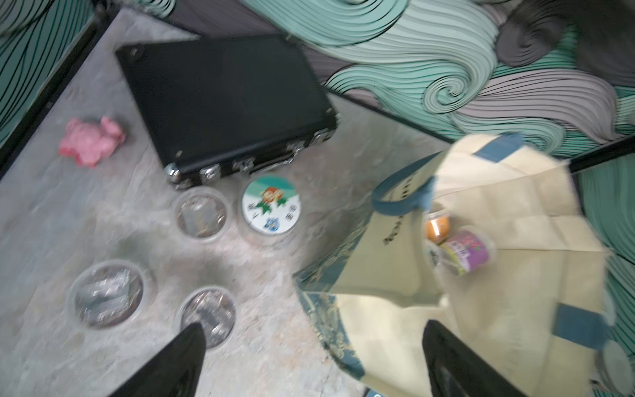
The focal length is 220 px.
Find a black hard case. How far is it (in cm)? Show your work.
Position in the image: (230, 98)
Opposite edges: (146, 126), (306, 59)
Size in the image = sqrt((306 - 146)^2 + (126 - 59)^2) = 173 px
Physical size ≈ 28.4 cm
Distance = focal length * physical size / size in the image = 220 * 28.4 / 173 = 36.1 cm
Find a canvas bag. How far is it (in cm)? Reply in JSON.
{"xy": [369, 302], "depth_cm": 22.0}
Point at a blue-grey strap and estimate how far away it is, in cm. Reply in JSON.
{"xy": [572, 320], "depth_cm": 26.0}
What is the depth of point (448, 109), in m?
0.55
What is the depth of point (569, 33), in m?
0.39
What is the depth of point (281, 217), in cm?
27.9
